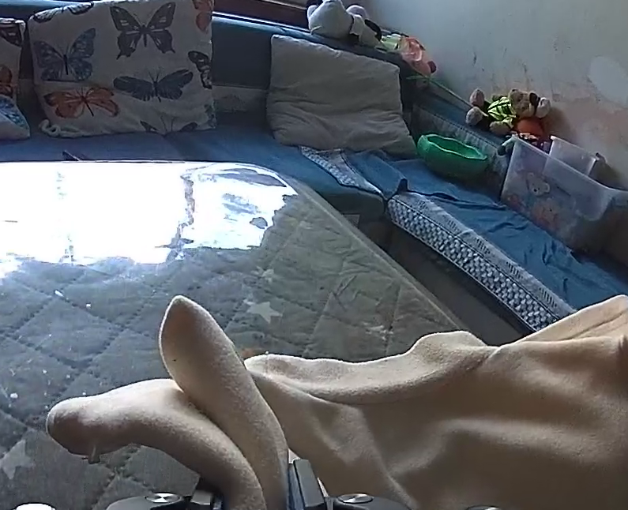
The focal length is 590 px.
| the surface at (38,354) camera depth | 31.4 centimetres. |
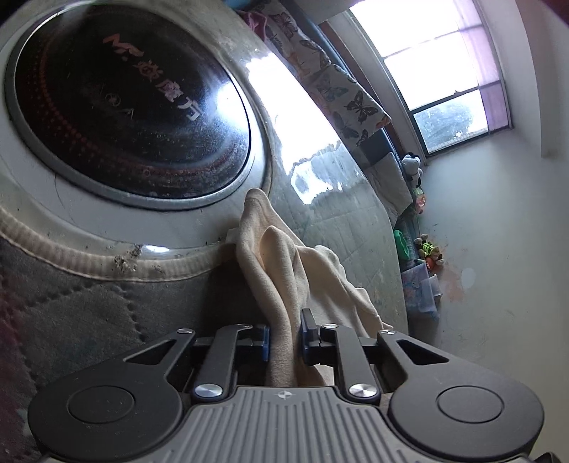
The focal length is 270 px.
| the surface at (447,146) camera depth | 266.7 centimetres. |
